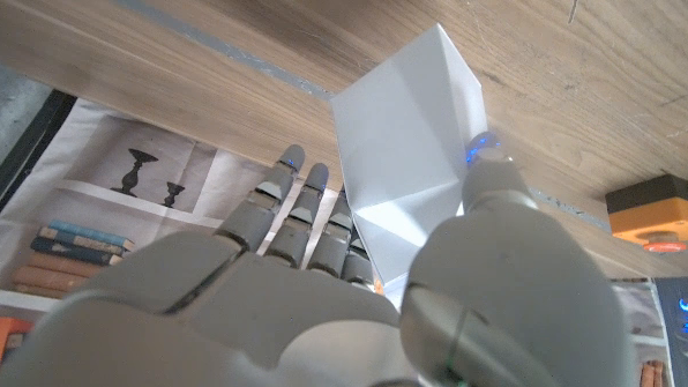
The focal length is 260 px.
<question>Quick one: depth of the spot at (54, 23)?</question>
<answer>Roughly 328mm.</answer>
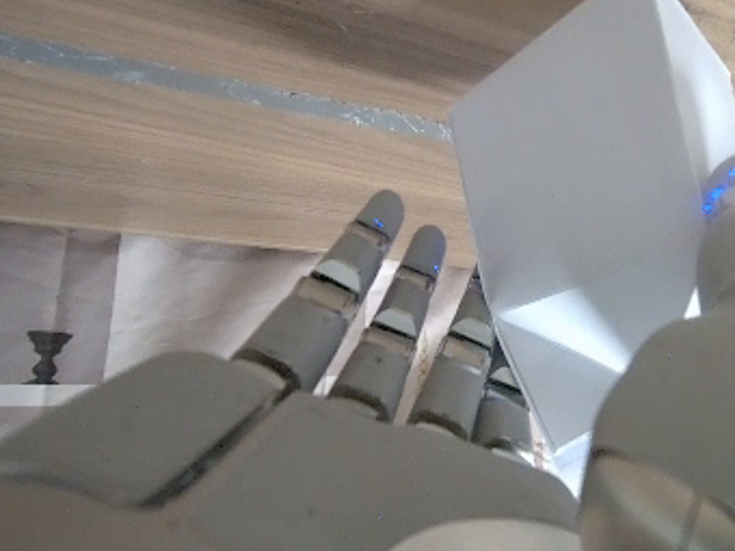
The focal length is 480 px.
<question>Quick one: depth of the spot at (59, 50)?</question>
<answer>Roughly 271mm.</answer>
